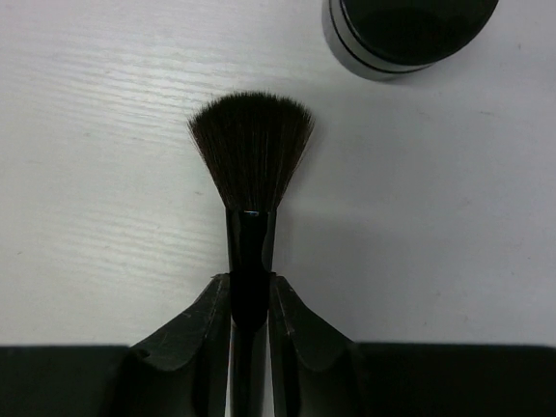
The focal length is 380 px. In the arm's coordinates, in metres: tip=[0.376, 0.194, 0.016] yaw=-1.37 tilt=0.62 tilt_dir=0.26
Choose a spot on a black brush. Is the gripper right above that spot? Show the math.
Black brush: at (251, 135)
Spot straight below the gripper: (249, 283)
Offset right in the picture ≈ 0.002 m
Offset up in the picture ≈ 0.056 m
Picture right, in the arm's axes = (cos(yaw), sin(yaw)) = (cos(-1.37), sin(-1.37)) = (0.199, -0.980)
Picture up, in the arm's axes = (-sin(yaw), cos(yaw)) = (0.980, 0.199)
Move = offset right · picture right + offset up · picture up = 0.002 · (0.199, -0.980) + 0.056 · (0.980, 0.199) = (0.055, 0.009) m
Target = tip + move = (0.376, 0.194) + (0.055, 0.009) = (0.431, 0.203) m
Distance to move = √(0.055² + 0.009²) = 0.056 m
Lined up (within 0.02 m)? 0.056 ≥ 0.02, so no
